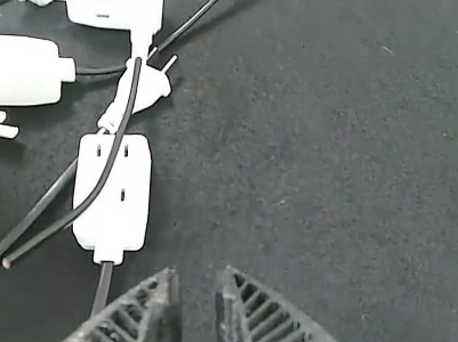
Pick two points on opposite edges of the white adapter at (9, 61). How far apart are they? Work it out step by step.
Real span ≈ 3.3 cm
Opposite edges: (8, 105), (11, 36)
Span in the image = √((11 - 8)² + (105 - 36)²) = 69 px
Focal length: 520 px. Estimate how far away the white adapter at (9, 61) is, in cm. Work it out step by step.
Depth = focal length · real span / span in the image = 520 · 3.3 / 69 = 24.9 cm
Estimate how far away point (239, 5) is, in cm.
29.4
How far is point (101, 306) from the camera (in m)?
0.21
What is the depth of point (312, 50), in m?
0.28
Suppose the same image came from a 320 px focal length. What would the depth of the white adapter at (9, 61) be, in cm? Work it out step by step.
Depth = focal length · real span / span in the image = 320 · 3.3 / 69 = 15.3 cm
